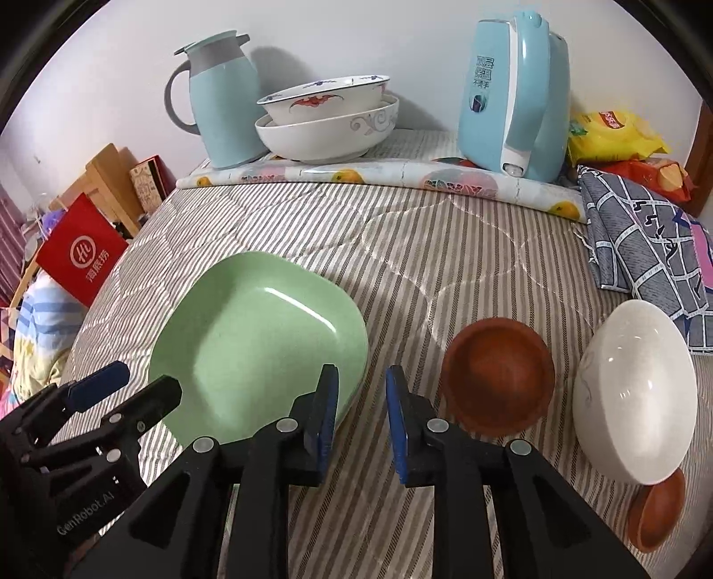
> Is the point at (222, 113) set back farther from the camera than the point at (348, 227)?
Yes
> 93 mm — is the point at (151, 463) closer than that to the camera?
No
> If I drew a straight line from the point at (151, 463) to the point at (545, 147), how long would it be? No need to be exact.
Estimated: 490 mm.
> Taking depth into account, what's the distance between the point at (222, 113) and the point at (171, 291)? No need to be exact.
Just about 275 mm.
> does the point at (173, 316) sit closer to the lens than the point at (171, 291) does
Yes
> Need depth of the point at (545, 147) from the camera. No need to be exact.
213 mm.
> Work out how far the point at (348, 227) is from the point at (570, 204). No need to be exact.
It comes to 238 mm.
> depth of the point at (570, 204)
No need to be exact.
Somewhere near 213 mm.
